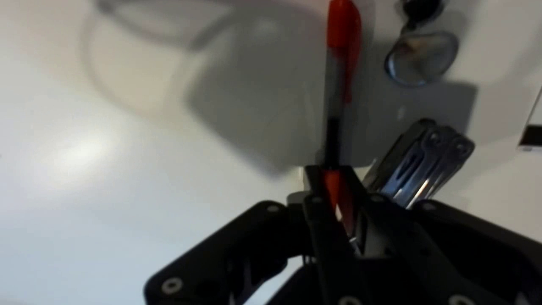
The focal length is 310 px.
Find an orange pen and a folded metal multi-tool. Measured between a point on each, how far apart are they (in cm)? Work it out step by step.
Orange pen: at (334, 84), depth ~ 15.2 cm
Folded metal multi-tool: at (419, 161), depth ~ 15.8 cm
Offset in the image plane ~ 5.8 cm
Depth offset = 15.8 - 15.2 = 0.6 cm
Total distance = sqrt(offset in the image plane**2 + depth offset**2) = sqrt(5.8**2 + 0.6**2) = 5.8 cm
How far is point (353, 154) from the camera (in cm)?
17.6
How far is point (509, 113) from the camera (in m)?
0.166
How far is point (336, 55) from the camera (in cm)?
14.6
